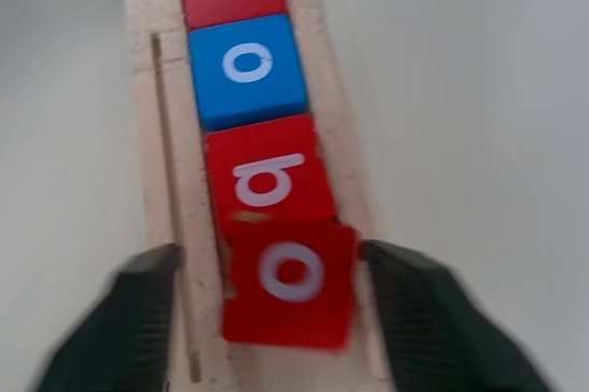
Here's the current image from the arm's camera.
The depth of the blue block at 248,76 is 12.7 centimeters.
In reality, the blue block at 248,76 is 3.2 centimeters wide.
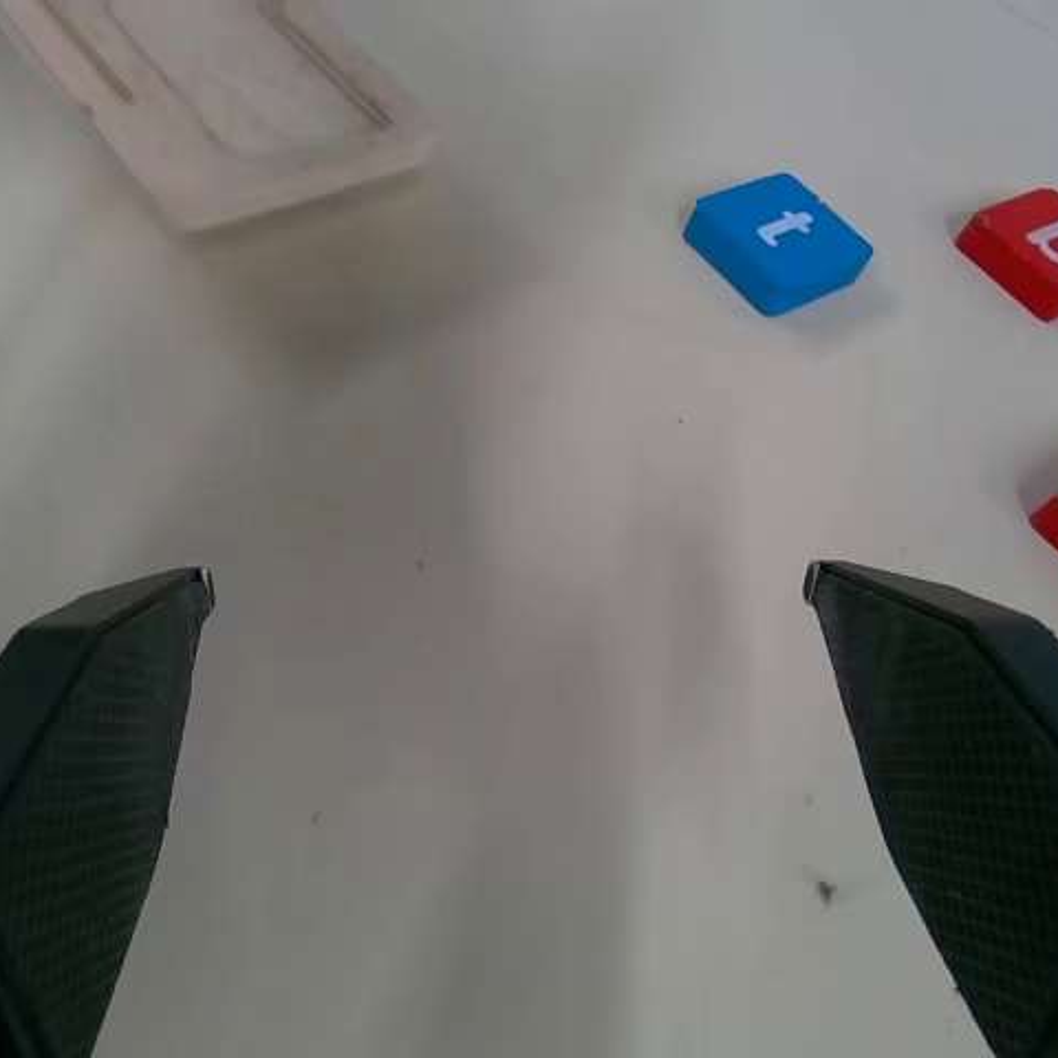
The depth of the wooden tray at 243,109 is 21.3 centimeters.
